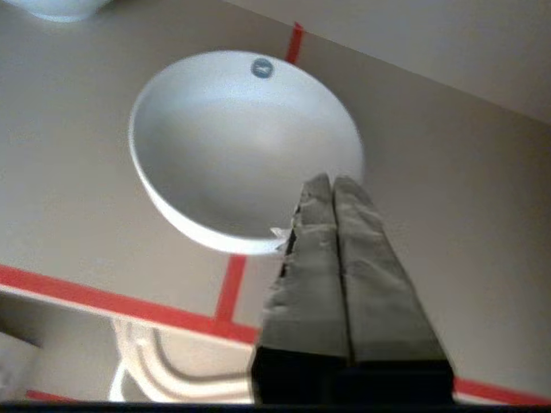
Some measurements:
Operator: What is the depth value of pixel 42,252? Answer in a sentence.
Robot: Pixel 42,252 has a depth from the camera of 19.8 cm.
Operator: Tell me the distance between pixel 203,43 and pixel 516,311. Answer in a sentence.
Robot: Taking depth into account, pixel 203,43 and pixel 516,311 are 29.7 cm apart.
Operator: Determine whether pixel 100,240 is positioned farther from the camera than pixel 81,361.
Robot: no
